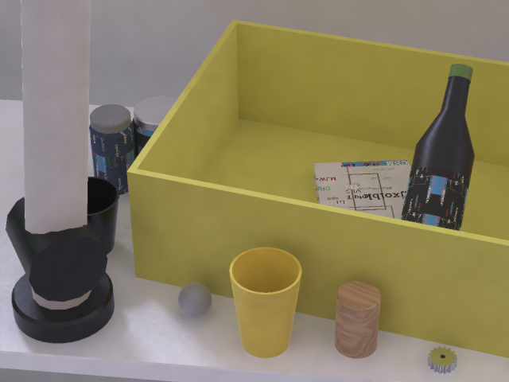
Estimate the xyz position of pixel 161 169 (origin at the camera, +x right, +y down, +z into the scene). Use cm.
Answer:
(-12.1, -2.7, 155.8)

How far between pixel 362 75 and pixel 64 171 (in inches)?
21.96

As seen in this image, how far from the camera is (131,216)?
4.947 feet

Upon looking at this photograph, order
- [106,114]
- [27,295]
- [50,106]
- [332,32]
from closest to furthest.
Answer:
[50,106] → [27,295] → [106,114] → [332,32]

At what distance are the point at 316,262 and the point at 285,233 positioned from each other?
2.10 inches

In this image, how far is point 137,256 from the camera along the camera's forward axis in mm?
1546

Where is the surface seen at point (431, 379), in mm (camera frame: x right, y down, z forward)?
(209, 222, 1420)

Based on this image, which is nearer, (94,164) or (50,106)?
(50,106)

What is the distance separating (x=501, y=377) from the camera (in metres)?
1.422

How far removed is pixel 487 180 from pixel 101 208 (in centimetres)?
55.5

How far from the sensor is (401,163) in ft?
5.682

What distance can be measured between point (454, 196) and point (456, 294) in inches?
5.46

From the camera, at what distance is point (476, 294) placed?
140.5 centimetres

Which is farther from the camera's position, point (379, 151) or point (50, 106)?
point (379, 151)

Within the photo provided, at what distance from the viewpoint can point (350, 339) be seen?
4.690 feet

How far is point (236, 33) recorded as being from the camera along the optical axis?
69.62 inches

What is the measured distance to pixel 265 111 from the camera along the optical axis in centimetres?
183.7
